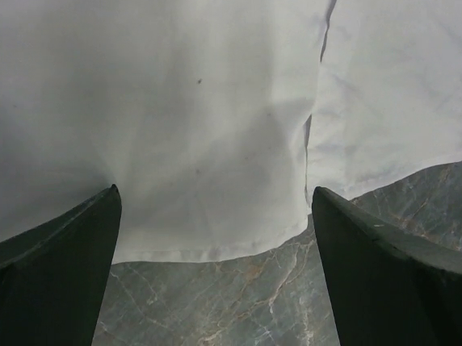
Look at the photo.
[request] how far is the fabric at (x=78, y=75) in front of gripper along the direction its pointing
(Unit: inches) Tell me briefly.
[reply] It's 1.2 inches.
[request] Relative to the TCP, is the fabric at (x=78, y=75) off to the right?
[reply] no
